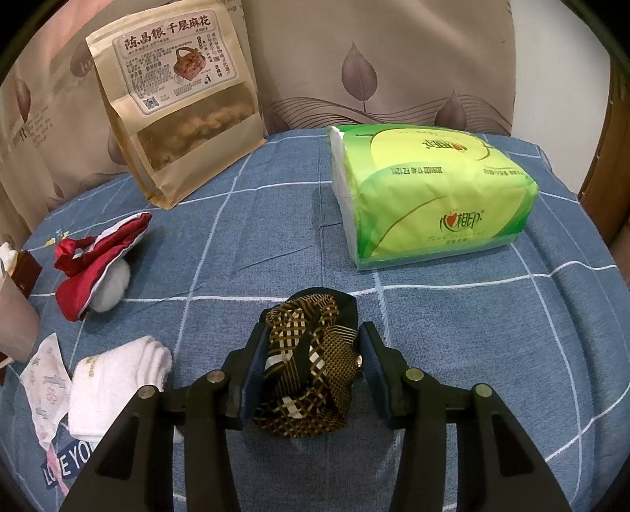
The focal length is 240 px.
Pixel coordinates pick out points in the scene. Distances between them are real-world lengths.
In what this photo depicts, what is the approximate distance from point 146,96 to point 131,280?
182 millimetres

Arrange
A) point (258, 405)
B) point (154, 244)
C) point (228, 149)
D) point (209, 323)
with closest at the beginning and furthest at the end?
point (258, 405)
point (209, 323)
point (154, 244)
point (228, 149)

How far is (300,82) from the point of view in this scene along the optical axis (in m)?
0.27

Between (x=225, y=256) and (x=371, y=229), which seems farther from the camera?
(x=225, y=256)

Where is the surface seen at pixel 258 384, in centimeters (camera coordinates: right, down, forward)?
(-2.1, 4.5, 8.4)

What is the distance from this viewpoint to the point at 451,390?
0.07 metres

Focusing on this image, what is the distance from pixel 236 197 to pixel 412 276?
0.571ft

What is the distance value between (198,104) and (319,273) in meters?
0.23

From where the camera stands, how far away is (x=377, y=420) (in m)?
0.09

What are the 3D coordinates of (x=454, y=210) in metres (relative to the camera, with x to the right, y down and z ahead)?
(0.078, -0.032, 0.116)

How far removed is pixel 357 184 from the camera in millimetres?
109

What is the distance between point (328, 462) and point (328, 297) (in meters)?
0.08

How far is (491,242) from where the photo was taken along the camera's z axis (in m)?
0.14

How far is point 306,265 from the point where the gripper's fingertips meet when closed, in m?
0.05

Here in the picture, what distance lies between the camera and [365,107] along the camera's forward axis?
0.30 meters

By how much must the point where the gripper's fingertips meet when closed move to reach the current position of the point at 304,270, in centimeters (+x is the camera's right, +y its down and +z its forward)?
(-0.7, -3.4, 2.6)

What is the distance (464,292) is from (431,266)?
0.03 meters

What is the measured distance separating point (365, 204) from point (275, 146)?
23.3 cm

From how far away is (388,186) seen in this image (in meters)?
0.11

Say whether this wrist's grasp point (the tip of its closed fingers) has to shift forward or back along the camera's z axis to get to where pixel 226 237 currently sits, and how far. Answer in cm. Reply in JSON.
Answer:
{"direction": "forward", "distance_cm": 5.4}

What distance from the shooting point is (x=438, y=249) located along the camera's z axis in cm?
13.4

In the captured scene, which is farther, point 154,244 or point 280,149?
point 280,149

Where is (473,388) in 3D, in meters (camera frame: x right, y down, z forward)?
(0.057, 0.043, 0.065)

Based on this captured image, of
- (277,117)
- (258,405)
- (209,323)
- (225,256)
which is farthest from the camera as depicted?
(277,117)

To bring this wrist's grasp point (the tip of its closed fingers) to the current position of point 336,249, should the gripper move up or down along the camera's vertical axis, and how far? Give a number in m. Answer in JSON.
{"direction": "up", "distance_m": 0.049}

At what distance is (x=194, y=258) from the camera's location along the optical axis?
0.566ft

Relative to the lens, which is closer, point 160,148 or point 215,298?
point 215,298
